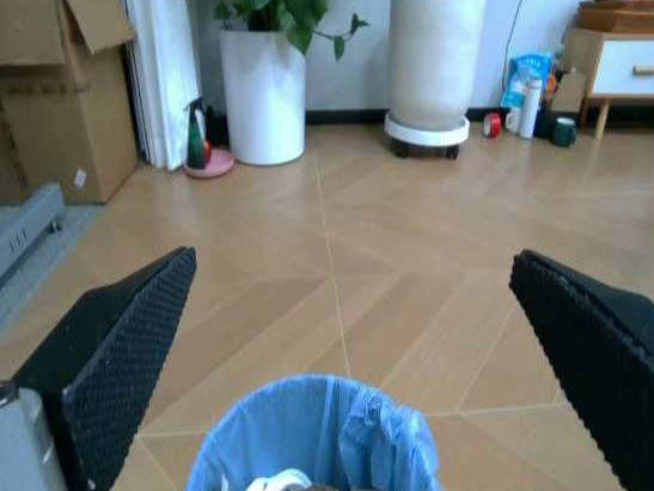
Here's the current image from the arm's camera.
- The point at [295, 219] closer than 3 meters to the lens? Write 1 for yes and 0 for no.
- 1
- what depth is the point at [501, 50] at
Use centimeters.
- Approximately 214.4 centimeters.
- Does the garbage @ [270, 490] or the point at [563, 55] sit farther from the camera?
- The point at [563, 55] sits farther back.
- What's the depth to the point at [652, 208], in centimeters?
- Somewhere near 143.8 centimeters.
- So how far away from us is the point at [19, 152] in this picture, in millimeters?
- 1302 millimeters from the camera.
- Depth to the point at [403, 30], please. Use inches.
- Depth: 64.5 inches.
